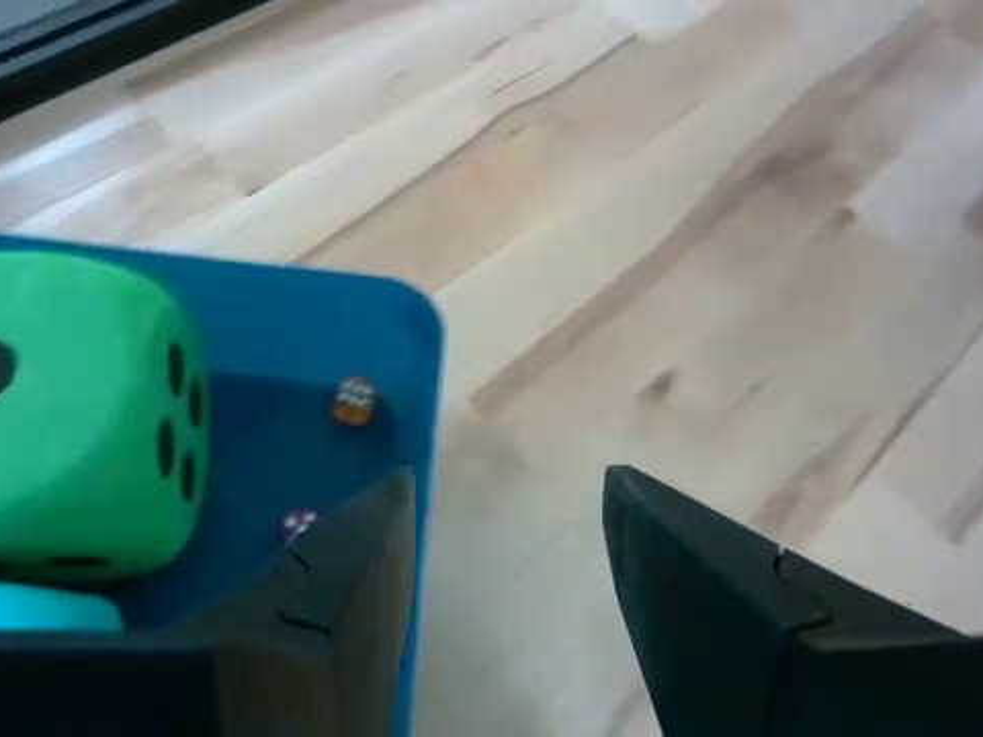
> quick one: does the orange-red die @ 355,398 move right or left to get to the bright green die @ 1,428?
left
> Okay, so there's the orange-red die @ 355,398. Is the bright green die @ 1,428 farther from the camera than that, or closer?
closer
